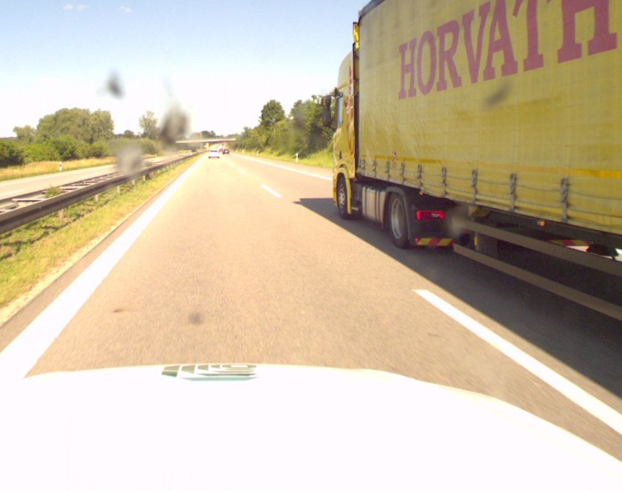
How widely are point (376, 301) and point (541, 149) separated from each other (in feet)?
6.63

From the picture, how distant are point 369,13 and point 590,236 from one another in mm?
6273

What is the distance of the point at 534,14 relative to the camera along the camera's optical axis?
17.2ft

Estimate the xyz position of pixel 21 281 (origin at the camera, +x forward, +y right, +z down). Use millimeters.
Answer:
(6359, -3324, 441)

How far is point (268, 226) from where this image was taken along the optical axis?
11.2 m

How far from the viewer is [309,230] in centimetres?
1078

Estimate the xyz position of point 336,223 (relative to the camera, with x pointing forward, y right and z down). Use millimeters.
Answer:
(11855, 440, -453)

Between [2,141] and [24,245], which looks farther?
[2,141]

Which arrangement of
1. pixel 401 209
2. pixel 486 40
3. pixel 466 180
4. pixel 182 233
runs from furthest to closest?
pixel 182 233, pixel 401 209, pixel 466 180, pixel 486 40

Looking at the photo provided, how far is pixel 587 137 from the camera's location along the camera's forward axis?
15.4ft

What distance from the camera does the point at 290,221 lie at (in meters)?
12.2

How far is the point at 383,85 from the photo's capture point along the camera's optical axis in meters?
9.33

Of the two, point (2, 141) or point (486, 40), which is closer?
point (486, 40)

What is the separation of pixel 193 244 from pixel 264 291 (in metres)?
3.20

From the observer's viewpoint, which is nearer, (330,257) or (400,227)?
(330,257)

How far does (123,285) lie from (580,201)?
443 cm

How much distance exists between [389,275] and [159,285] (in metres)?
2.70

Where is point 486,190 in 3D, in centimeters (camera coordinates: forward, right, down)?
(628, 171, -58)

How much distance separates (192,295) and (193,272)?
3.75 feet

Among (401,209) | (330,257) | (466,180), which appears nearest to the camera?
(466,180)

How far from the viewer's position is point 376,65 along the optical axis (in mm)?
9673

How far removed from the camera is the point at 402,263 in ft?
26.3

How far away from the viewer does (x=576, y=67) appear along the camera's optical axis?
15.7 feet
